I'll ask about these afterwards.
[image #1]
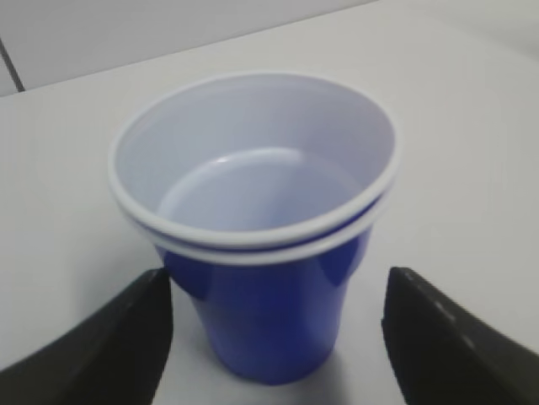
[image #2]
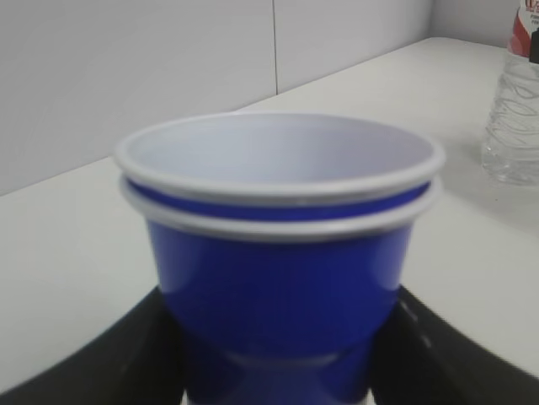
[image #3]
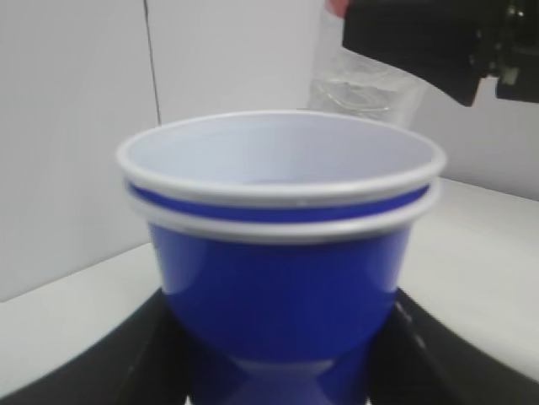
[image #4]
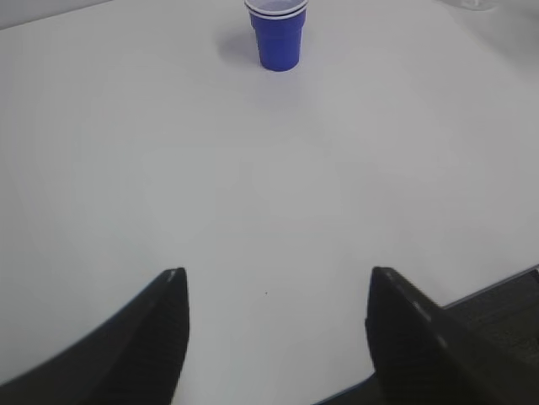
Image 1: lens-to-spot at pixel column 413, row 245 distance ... 18.8 centimeters
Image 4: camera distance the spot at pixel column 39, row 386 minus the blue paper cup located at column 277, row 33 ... -39.9 centimeters
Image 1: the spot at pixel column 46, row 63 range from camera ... 32.5 centimeters
